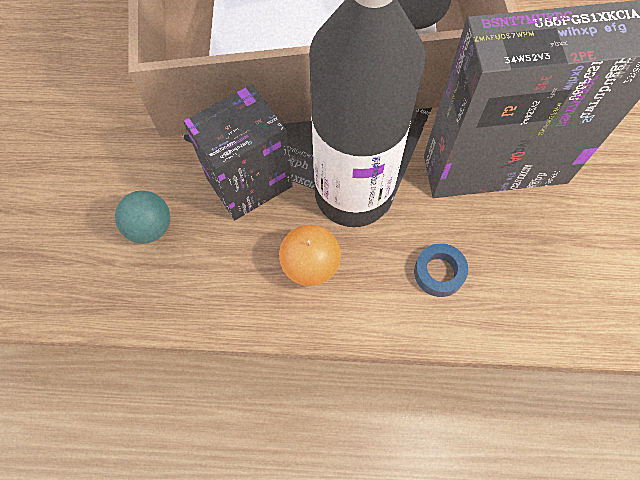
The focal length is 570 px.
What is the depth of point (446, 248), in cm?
60.4
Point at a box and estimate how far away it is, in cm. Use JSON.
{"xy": [533, 97], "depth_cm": 48.0}
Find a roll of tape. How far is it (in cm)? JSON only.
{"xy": [445, 255], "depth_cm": 60.7}
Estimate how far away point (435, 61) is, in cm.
61.1
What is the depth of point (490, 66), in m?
0.442
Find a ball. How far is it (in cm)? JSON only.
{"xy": [142, 217], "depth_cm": 58.3}
